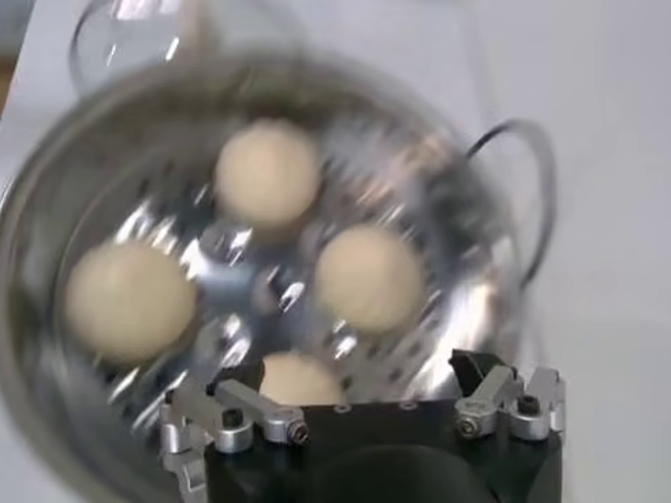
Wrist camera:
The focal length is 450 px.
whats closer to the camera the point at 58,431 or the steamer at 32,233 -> point at 58,431
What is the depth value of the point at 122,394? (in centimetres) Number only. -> 27.2
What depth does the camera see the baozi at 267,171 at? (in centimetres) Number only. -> 29.9
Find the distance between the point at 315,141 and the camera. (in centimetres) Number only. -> 34.4
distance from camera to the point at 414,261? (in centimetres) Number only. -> 30.1
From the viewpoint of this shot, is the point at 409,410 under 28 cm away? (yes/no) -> yes
